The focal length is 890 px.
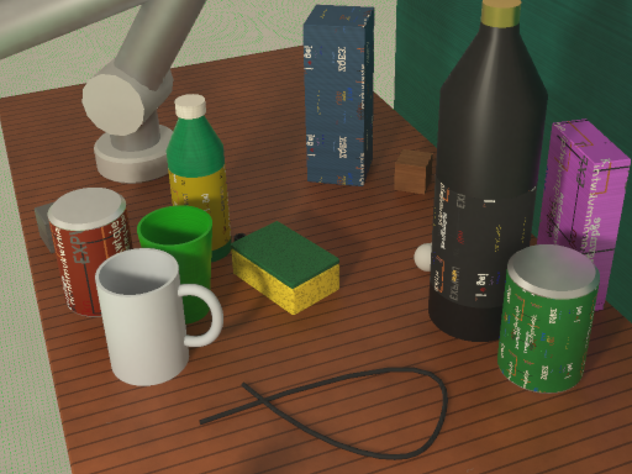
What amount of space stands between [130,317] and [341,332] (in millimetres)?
207

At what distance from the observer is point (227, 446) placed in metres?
0.74

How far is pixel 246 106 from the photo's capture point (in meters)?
1.27

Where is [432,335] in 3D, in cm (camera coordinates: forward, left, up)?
(84.6, -10.9, -9.2)

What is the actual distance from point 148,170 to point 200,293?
353 mm

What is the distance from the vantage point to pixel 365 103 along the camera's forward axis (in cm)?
102.5

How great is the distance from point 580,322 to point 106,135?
65.1 centimetres

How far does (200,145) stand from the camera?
0.88 metres

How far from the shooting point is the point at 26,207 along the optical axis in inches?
41.33

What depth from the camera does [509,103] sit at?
0.71 meters

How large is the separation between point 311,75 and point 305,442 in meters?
0.44

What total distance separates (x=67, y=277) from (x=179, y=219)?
12.1cm

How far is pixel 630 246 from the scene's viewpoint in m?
1.07

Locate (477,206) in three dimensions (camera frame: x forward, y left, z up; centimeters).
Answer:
(75.7, -13.6, 2.6)

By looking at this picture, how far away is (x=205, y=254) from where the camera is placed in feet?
2.72

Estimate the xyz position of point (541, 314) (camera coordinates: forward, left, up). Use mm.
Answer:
(730, -182, -62)

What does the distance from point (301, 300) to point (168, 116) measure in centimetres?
48.2

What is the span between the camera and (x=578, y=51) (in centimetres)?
106.8
